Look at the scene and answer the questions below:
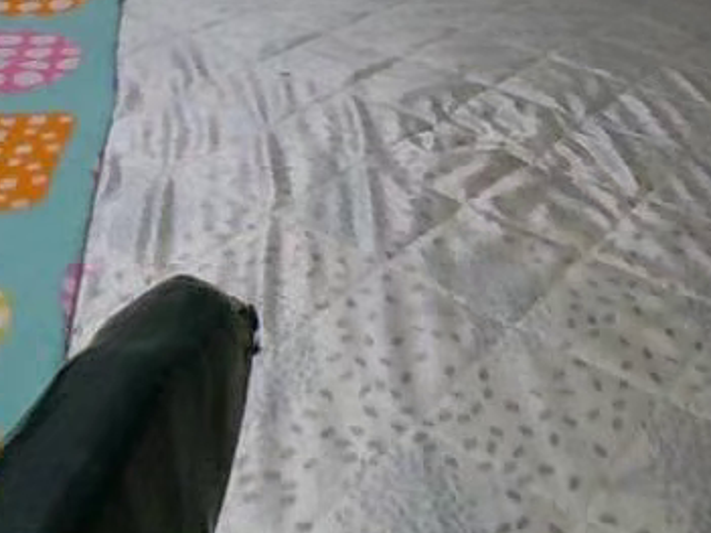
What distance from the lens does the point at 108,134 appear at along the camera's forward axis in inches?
25.16

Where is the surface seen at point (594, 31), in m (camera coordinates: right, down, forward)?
(0.251, -0.247, 0.850)

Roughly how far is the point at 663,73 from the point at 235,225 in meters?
0.46

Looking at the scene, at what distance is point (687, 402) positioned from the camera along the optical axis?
42.3 centimetres

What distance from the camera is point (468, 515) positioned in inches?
14.48

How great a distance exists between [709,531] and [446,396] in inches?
5.65

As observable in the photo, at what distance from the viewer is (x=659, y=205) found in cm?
58.1

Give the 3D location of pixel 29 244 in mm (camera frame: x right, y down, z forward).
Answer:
(-194, -13, 526)

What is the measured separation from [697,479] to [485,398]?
0.11 metres

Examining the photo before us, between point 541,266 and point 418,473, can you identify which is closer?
point 418,473

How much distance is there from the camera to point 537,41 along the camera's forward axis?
820mm

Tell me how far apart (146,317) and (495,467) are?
0.33 metres

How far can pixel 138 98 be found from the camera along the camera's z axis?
0.69 m

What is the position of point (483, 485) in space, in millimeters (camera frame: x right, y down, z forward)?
(60, 103, 381)

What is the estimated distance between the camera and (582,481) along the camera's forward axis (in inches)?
15.03

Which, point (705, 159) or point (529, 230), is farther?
point (705, 159)

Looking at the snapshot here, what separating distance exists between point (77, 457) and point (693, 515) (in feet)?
1.20

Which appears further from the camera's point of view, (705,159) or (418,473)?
(705,159)

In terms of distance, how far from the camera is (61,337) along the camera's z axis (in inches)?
18.11

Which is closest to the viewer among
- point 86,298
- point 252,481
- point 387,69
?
point 252,481

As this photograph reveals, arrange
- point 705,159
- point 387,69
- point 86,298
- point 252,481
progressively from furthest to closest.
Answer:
point 387,69 > point 705,159 > point 86,298 > point 252,481

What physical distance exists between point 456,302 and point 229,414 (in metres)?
0.40

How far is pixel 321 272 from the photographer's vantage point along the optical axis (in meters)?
0.51
